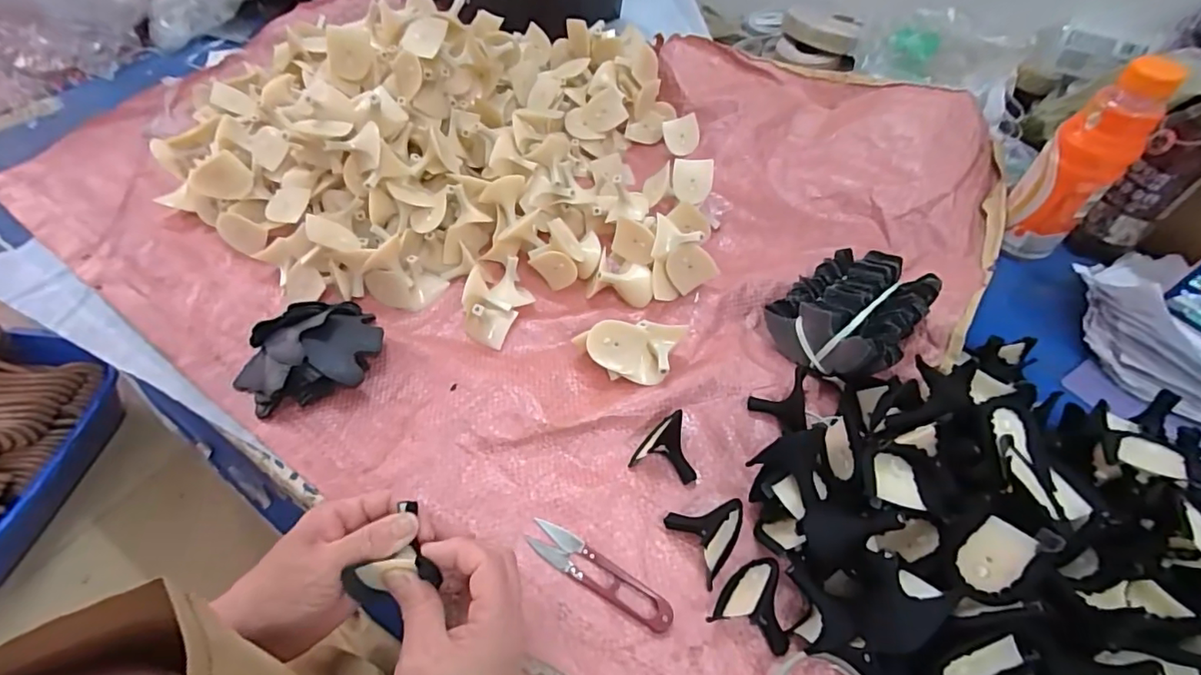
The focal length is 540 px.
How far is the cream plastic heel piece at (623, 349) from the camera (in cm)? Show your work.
Edge pixels: (572, 338), (671, 351)
Physical size ≈ 8.7 cm
Size in pixels = √((671 - 572)² + (351 - 338)²) = 100 px
Distance = focal length · physical size / size in pixels = 540 · 8.7 / 100 = 47.0 cm
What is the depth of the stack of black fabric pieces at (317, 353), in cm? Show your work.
Edge pixels: (232, 386), (382, 328)
Physical size ≈ 14.4 cm
Size in pixels = √((382 - 232)² + (386 - 328)²) = 161 px
Distance = focal length · physical size / size in pixels = 540 · 14.4 / 161 = 48.3 cm
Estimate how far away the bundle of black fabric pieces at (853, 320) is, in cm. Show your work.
Edge pixels: (764, 311), (929, 311)
Physical size ≈ 14.8 cm
Size in pixels = 929 - 764 = 165 px
Distance = focal length · physical size / size in pixels = 540 · 14.8 / 165 = 48.4 cm
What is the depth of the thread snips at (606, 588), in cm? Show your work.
Edge pixels: (526, 535), (667, 629)
Physical size ≈ 12.2 cm
Size in pixels = √((667 - 526)² + (629 - 535)²) = 169 px
Distance = focal length · physical size / size in pixels = 540 · 12.2 / 169 = 39.0 cm
